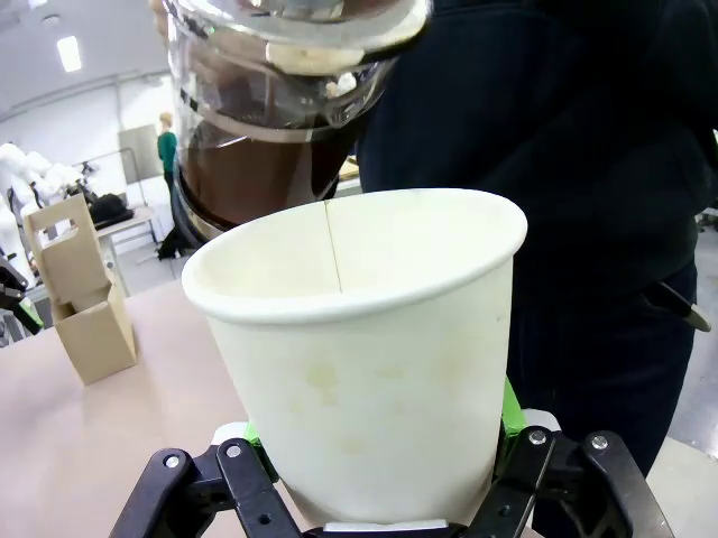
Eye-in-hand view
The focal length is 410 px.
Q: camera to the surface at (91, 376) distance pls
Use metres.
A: That's 0.428 metres.
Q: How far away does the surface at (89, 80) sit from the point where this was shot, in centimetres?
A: Maybe 446.7 centimetres.
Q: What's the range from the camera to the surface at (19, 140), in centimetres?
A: The surface at (19, 140) sits about 432.8 centimetres away.
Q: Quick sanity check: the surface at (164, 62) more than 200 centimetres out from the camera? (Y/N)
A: Y
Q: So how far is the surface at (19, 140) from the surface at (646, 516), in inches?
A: Roughly 277.2 inches in a straight line.
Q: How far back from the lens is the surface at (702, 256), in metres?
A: I'd say 2.312 metres.
